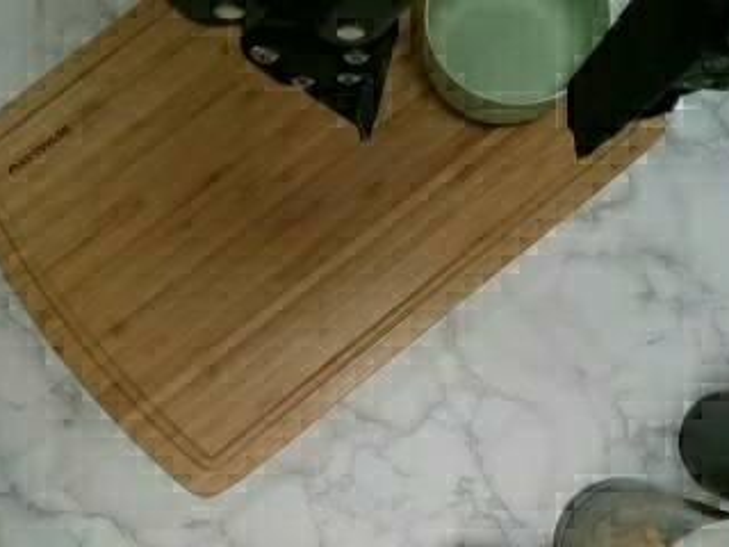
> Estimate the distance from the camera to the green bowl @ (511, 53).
462 millimetres or so.
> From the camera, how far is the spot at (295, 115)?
The camera is 470 millimetres from the spot at (295, 115).
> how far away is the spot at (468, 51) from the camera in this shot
459 millimetres, roughly.
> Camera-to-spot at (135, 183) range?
Around 463 millimetres.
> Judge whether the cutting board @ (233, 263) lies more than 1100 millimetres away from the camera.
No
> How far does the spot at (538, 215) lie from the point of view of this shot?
472 millimetres from the camera.
